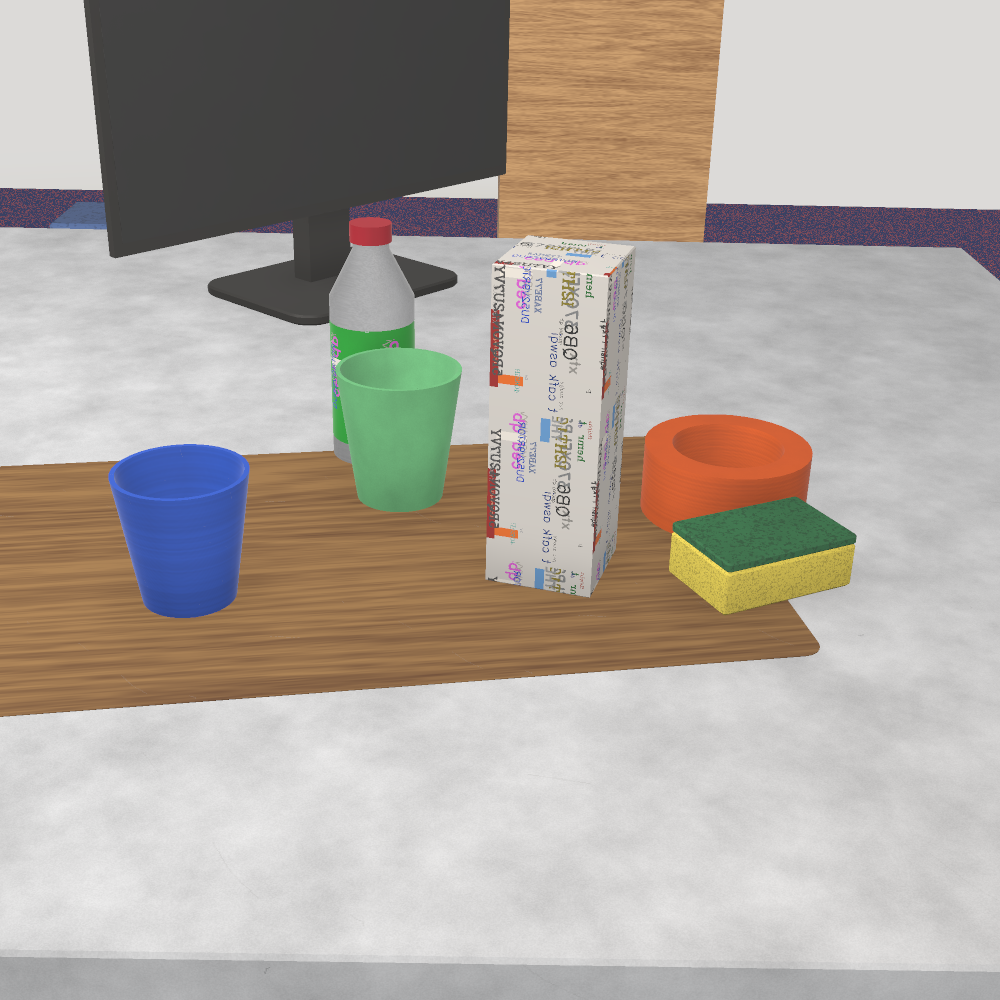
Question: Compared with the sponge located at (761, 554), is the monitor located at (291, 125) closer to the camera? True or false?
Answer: false

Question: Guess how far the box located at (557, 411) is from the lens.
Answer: ~0.787 m

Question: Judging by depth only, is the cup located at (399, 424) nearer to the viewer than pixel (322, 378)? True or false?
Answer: true

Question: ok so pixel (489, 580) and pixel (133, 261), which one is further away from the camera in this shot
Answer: pixel (133, 261)

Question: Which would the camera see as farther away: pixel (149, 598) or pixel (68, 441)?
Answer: pixel (68, 441)

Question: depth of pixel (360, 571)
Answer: ~0.856 m

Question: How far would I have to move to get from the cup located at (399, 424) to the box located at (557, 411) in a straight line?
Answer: ~0.147 m

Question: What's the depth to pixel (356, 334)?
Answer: ~0.960 m

